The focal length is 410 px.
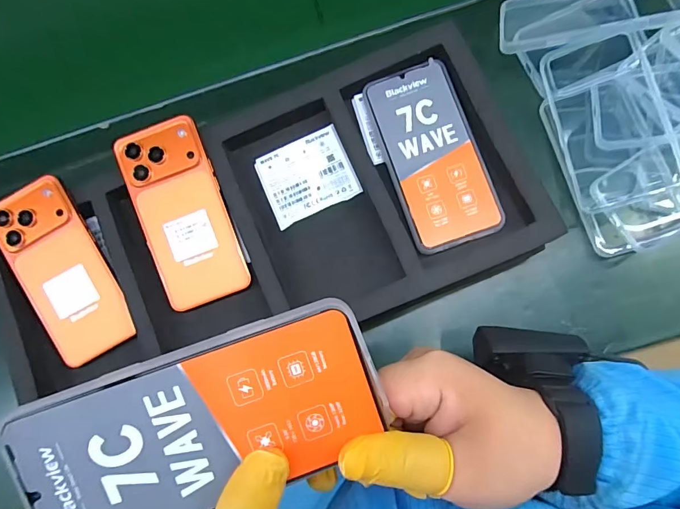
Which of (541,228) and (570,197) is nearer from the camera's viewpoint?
(541,228)

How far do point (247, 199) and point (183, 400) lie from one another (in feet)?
0.74

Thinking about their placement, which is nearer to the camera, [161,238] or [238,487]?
[238,487]

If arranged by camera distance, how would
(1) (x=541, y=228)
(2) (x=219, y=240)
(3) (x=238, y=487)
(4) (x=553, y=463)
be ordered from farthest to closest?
(2) (x=219, y=240)
(1) (x=541, y=228)
(4) (x=553, y=463)
(3) (x=238, y=487)

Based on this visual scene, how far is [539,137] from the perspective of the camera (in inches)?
16.15

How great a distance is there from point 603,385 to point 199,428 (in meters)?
0.23

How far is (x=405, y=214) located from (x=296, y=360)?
20.5 centimetres

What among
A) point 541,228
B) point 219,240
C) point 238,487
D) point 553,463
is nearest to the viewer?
point 238,487

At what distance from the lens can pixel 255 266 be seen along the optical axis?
0.36 meters

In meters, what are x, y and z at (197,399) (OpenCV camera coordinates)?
(-0.066, 0.068, 0.185)

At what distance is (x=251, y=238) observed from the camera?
1.182 feet

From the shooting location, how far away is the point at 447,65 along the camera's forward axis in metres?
0.38

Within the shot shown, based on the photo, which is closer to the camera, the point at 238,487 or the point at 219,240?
the point at 238,487

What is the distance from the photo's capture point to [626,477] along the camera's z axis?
200mm

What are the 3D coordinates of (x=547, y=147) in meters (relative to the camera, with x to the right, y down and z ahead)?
(0.206, -0.105, 0.406)

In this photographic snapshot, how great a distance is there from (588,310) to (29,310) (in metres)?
0.52

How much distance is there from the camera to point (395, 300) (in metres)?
0.33

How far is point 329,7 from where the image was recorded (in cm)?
84.1

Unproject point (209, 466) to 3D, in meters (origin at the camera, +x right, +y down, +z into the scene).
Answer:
(-0.061, 0.100, 0.184)

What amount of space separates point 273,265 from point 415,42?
0.24 m

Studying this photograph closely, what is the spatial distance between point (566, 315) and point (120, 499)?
371 millimetres

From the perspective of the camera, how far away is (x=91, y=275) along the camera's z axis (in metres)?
0.37

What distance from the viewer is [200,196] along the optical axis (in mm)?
372
